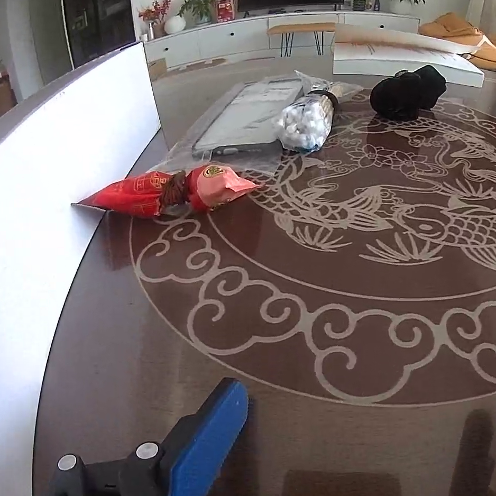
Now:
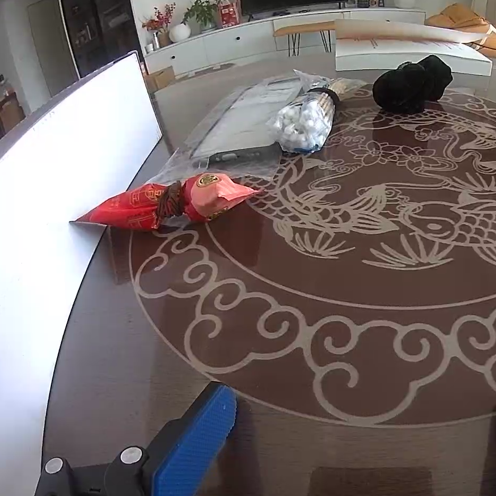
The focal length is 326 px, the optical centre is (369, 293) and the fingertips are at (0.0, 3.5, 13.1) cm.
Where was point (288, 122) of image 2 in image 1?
[290, 122]
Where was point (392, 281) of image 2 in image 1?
[387, 275]
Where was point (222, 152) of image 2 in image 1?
[224, 146]
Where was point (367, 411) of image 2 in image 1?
[365, 391]
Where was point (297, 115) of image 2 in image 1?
[300, 115]
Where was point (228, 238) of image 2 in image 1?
[229, 228]
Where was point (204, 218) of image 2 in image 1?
[207, 207]
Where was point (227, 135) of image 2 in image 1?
[229, 129]
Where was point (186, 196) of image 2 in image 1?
[191, 185]
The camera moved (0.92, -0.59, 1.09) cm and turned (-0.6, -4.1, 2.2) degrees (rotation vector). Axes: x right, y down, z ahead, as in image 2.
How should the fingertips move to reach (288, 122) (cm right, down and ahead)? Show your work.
Match in image 1: (290, 122)
Lens distortion: large, but it mostly cancels out here
Corrected for the turn = (290, 122) rotated by (0.6, 4.1, -2.2) degrees = (307, 123)
Parallax in x = 307 - 288 = 19 px
Pixels from centre = 307 - 369 = -62 px
Depth = (focal length * move right - pixels from centre * move ahead) / parallax = (326 * 0.92 - (-62) * 1.09) / 19 = (299.92 - (-67.58)) / 19 = 367.5 / 19 = 19.3 cm
Right of the camera ≈ -5.5 cm
Down from the camera ≈ -11.4 cm
From the fingertips = (right, down, depth) - fingertips = (-5.5, -11.4, 19.3) - (0.0, 3.5, 13.1) = (-5.5, -14.9, 6.2) cm
Between the fingers? no
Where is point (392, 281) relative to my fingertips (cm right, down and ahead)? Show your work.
Match in image 1: (387, 275)
Lens distortion: small
Corrected for the turn = (387, 275) rotated by (0.6, 4.1, -2.2) degrees = (410, 270)
Parallax in x = 410 - 392 = 18 px
Pixels from centre = 410 - 369 = 41 px
Depth = (focal length * move right - pixels from centre * move ahead) / parallax = (326 * 0.92 - 41 * 1.09) / 18 = (299.92 - 44.69) / 18 = 255.23 / 18 = 14.2 cm
Right of the camera = (x - centre x) * depth / focal length = (392 - 369) * 14.2 / 326 = 1.0 cm
Down from the camera = (y - centre y) * depth / focal length = (281 - 293) * 14.2 / 326 = -0.5 cm
From the fingertips = (right, down, depth) - fingertips = (1.0, -0.5, 14.2) - (0.0, 3.5, 13.1) = (1.0, -4.0, 1.1) cm
Between the fingers? no
